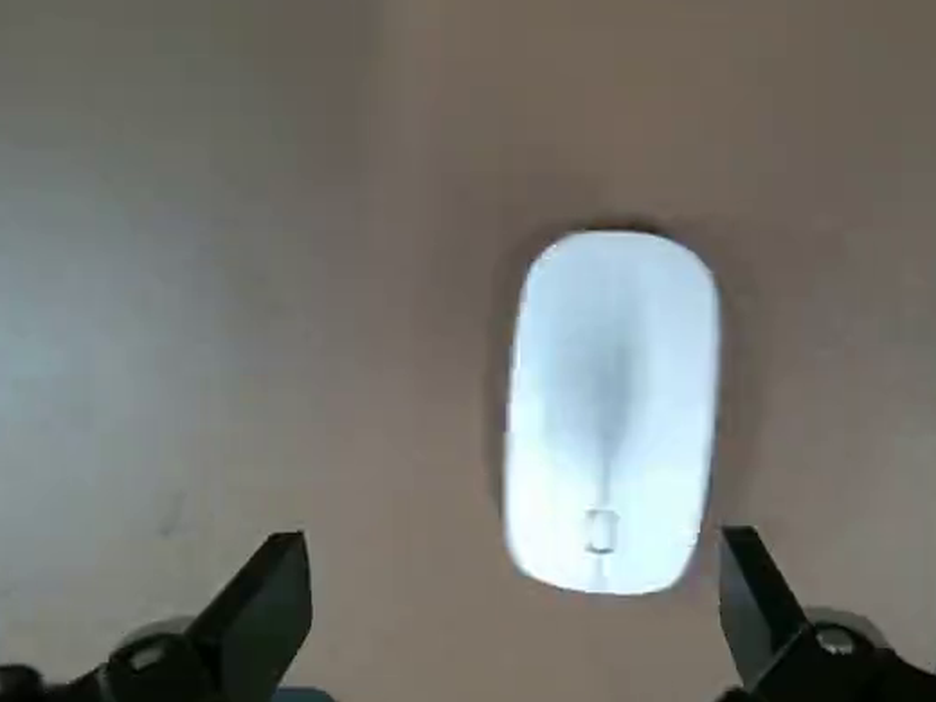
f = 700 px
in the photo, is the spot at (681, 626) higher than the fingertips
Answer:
no
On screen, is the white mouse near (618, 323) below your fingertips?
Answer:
no
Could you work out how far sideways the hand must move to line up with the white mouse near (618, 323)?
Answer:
right 2.6cm
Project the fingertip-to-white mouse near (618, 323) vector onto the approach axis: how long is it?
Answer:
6.0cm
